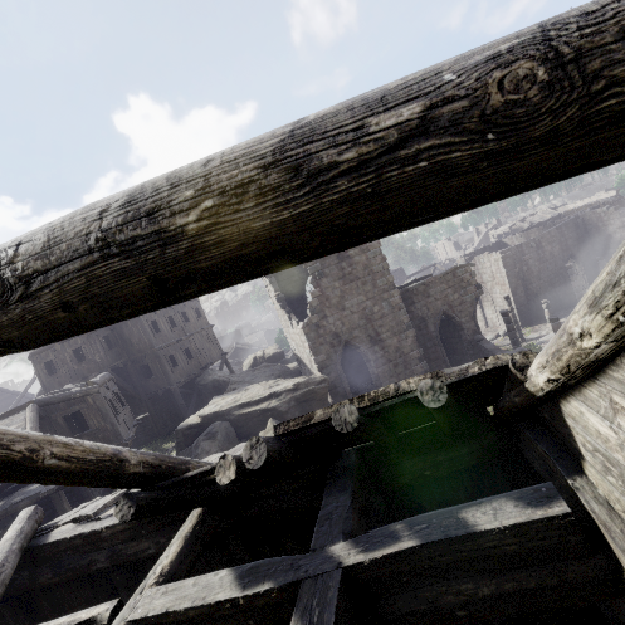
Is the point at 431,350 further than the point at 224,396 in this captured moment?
Yes

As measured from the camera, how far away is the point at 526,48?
104 centimetres

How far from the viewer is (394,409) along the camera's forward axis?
4.32 meters

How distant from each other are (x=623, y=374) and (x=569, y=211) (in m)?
54.9

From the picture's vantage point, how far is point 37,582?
23.7 ft

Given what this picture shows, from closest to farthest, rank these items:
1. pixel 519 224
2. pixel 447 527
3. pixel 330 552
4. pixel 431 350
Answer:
pixel 447 527
pixel 330 552
pixel 431 350
pixel 519 224

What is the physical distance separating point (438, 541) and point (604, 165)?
3.24 m

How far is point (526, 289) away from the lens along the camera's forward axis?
34.5m

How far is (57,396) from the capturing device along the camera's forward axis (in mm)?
17110

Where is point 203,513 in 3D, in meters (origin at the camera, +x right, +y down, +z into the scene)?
(-1.55, 2.86, 5.72)

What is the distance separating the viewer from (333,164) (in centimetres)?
118

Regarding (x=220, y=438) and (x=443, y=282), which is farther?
(x=443, y=282)

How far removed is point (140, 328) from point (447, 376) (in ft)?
88.5

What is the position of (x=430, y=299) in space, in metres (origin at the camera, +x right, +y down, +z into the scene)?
(7.28, -0.77, 24.60)

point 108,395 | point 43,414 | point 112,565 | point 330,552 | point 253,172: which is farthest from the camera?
point 108,395

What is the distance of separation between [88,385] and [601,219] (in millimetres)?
40736

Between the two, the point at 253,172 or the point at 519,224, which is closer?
the point at 253,172

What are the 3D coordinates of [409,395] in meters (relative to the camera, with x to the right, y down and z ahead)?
(0.96, 0.82, 3.97)

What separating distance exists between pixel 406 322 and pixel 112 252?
22.4 meters

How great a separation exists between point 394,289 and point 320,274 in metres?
4.45

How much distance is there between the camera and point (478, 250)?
147 feet

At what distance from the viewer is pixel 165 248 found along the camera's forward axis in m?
1.35

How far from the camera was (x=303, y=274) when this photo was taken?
27.3 meters
